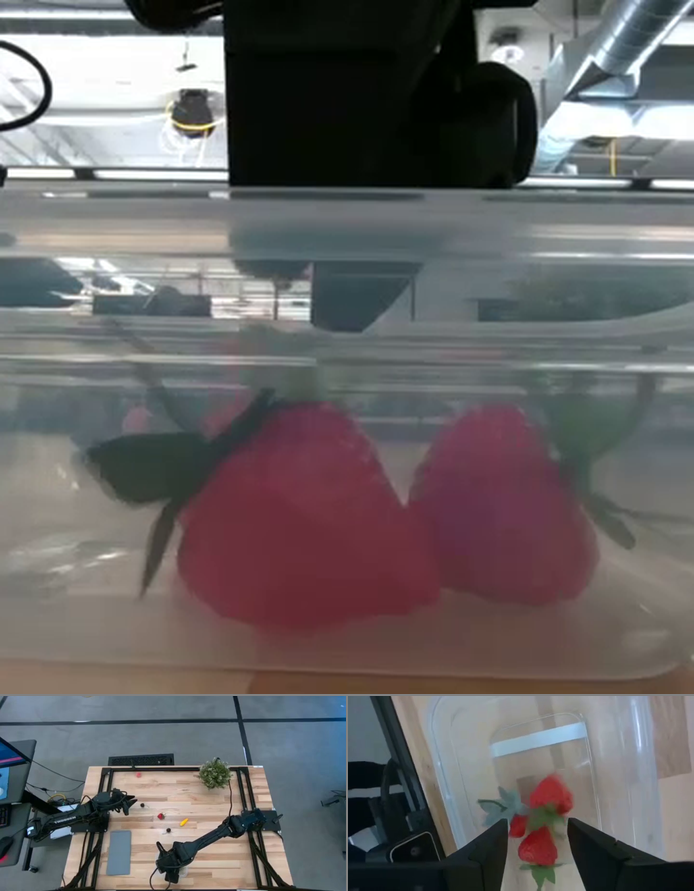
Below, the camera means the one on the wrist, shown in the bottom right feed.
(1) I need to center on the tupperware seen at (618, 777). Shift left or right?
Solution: Right
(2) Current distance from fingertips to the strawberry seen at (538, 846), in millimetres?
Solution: 35 mm
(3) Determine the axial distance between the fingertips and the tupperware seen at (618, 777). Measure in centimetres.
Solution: 4.0 cm
